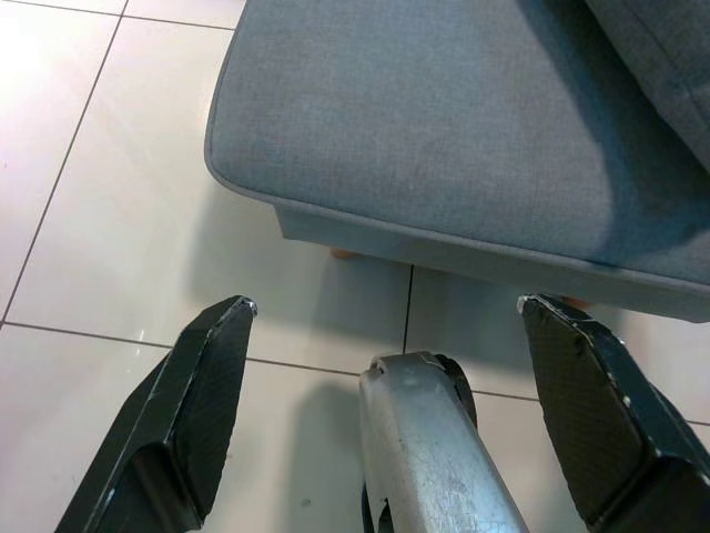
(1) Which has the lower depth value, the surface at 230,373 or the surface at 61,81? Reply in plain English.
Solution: The surface at 230,373 is closer.
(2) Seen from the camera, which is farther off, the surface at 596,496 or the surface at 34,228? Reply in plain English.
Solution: The surface at 34,228, by depth.
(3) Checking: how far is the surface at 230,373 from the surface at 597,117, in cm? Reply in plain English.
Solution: Best guess: 34.1cm.
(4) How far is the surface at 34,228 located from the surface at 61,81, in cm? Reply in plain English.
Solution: They're about 28.7cm apart.
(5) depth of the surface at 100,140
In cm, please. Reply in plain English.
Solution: Around 78.1cm.
